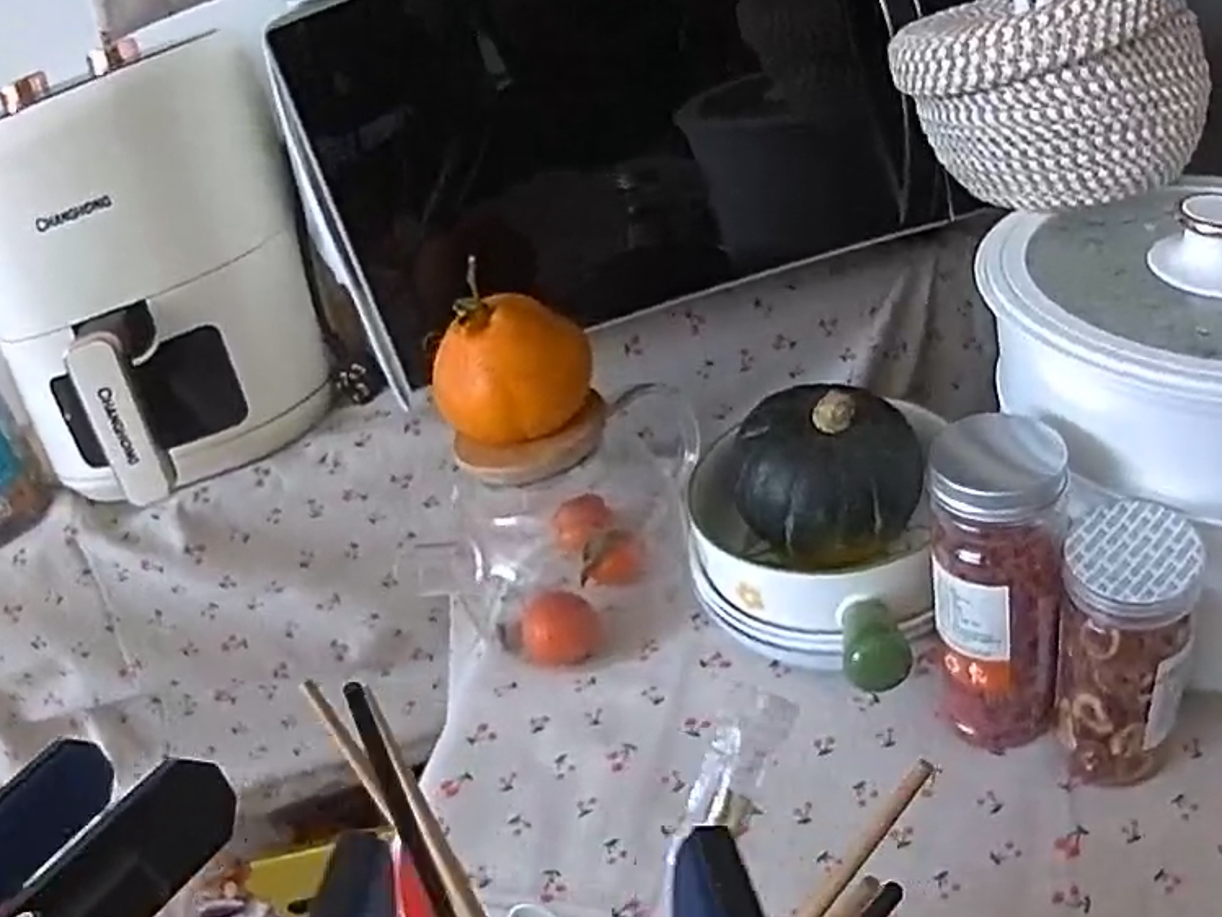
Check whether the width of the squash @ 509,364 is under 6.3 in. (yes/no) Yes.
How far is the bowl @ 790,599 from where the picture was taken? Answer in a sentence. The camera sees the bowl @ 790,599 at a depth of 18.0 in.
